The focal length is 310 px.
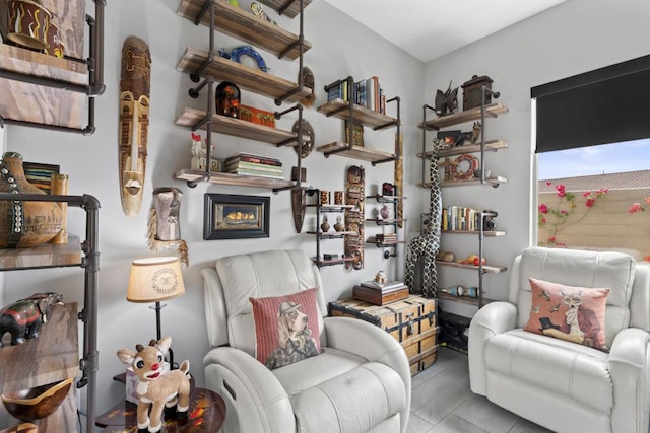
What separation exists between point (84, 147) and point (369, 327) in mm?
1821

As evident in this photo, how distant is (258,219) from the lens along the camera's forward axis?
2217 mm

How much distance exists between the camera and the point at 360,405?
1441mm

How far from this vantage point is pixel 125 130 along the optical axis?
1.69 metres

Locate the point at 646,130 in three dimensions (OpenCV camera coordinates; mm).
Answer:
(2325, -625, 2270)

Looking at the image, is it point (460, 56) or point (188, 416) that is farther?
point (460, 56)

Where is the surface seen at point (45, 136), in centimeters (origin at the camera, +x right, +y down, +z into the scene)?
(-132, -38, 149)

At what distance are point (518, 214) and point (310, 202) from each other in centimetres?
190

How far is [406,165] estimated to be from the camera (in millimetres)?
3311

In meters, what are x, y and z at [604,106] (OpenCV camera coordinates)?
(2.18, -0.86, 2.45)

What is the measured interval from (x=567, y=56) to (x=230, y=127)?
2.78 meters

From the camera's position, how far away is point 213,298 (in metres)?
1.79

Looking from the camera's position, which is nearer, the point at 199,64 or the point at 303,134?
the point at 199,64

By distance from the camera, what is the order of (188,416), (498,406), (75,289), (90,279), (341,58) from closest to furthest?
(90,279) → (188,416) → (75,289) → (498,406) → (341,58)

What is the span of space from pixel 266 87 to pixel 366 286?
1.73 m

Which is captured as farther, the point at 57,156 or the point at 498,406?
the point at 498,406

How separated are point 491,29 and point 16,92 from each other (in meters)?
3.50

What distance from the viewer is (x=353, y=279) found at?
282cm

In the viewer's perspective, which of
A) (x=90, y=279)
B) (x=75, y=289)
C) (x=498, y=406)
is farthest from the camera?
(x=498, y=406)

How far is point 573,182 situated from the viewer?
268cm

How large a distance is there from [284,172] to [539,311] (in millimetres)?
2078

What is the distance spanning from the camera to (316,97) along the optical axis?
102 inches

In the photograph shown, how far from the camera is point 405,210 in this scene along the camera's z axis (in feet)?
10.8
